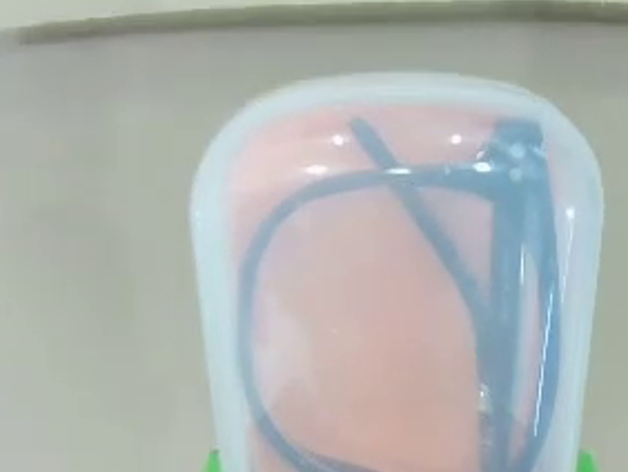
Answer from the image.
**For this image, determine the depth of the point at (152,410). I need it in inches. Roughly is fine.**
It's 13 in away.

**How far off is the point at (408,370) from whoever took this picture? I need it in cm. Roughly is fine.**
Somewhere near 12 cm.

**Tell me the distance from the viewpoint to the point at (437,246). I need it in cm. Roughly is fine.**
I'd say 12 cm.

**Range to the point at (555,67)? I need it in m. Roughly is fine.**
Roughly 0.29 m.

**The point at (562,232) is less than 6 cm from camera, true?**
No.

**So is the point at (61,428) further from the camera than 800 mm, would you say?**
No.

